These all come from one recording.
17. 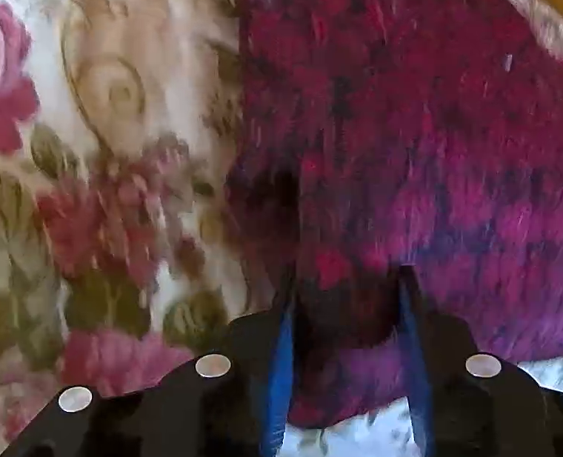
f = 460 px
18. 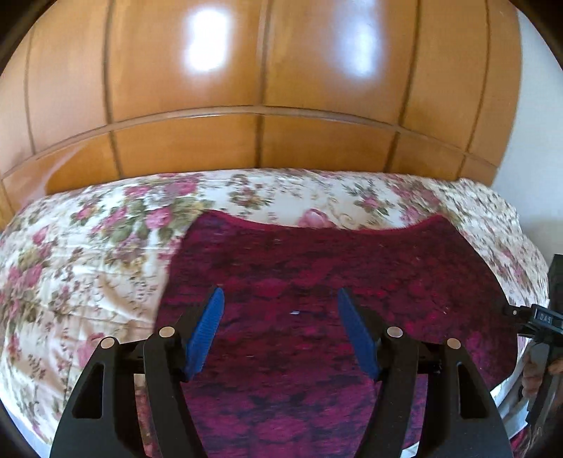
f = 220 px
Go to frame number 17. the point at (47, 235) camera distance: 12.7 centimeters.
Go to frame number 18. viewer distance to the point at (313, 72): 38.4 centimeters.
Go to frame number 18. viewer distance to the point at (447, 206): 46.2 centimeters.
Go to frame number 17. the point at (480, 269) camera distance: 16.7 centimeters.
